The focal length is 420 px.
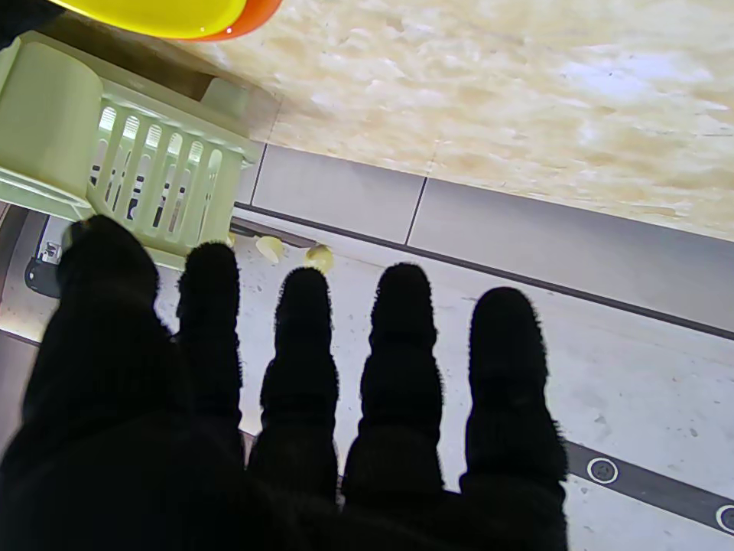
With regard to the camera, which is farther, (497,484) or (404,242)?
(404,242)

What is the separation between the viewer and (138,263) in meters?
0.077

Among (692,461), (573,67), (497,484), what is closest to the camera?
(497,484)

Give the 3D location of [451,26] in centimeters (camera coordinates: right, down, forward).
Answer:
(4.6, -13.9, 24.4)

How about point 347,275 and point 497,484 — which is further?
point 347,275

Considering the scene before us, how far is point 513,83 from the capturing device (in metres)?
0.289

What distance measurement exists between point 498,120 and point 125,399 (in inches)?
13.79

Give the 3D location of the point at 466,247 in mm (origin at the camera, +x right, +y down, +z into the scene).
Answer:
(126, -36, 565)

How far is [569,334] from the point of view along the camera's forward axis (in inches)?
21.29

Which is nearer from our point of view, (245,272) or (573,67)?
(573,67)

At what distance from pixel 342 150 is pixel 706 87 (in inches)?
14.50

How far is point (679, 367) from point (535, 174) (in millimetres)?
289

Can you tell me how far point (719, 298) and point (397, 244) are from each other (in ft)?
1.200

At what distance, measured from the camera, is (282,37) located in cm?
30.1

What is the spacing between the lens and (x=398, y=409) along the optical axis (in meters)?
0.111

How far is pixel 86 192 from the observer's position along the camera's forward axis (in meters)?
0.328

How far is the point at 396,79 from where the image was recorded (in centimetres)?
32.0

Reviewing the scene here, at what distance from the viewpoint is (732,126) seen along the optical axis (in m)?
0.275

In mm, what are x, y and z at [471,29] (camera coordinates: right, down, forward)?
(57, -136, 244)

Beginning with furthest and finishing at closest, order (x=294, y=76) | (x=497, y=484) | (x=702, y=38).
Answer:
(x=294, y=76)
(x=702, y=38)
(x=497, y=484)

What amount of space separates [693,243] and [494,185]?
0.768ft

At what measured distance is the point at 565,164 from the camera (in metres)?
0.397

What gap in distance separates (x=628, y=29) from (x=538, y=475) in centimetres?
21.5
